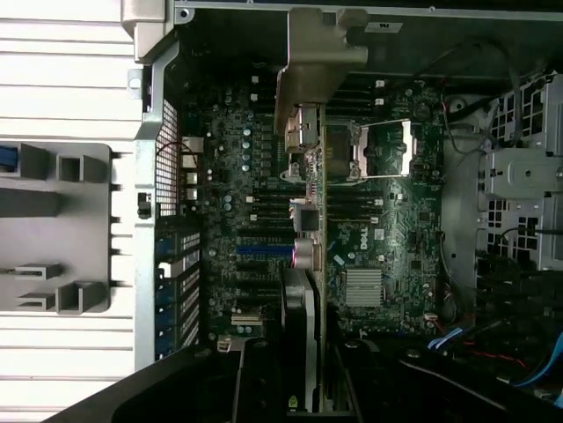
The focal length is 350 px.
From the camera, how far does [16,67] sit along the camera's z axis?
1.383 ft

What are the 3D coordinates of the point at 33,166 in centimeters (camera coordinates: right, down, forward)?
(-28.8, -5.8, 40.0)

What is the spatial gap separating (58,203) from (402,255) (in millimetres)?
424

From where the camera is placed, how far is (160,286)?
0.987 ft

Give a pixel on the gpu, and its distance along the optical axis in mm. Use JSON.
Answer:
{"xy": [309, 264], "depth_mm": 149}

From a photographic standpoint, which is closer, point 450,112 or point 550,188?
point 550,188

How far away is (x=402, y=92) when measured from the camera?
1.348 feet

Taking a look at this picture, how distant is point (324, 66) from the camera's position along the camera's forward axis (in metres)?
0.11

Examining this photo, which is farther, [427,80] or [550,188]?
[427,80]

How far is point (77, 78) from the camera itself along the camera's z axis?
42.3 centimetres

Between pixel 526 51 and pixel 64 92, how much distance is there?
51.7 centimetres

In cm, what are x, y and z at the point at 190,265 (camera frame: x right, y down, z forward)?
(-9.3, 5.1, 35.8)

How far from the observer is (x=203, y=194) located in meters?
0.41

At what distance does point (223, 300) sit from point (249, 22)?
0.29 meters

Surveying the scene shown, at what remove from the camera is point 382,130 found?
0.41 meters

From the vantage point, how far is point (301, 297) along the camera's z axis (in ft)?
0.43

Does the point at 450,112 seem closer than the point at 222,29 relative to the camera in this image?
No

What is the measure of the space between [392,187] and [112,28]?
15.48 inches
